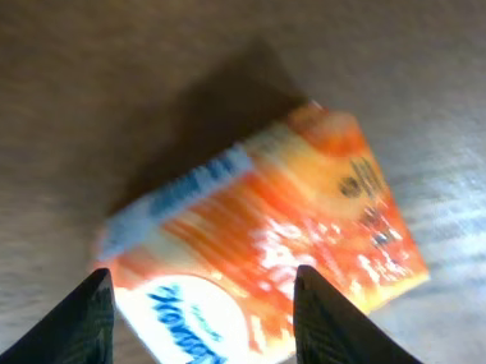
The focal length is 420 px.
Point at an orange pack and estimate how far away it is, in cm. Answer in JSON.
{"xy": [284, 206], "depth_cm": 10.2}
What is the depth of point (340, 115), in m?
0.103
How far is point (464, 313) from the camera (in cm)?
14.9
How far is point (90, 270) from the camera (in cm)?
12.8
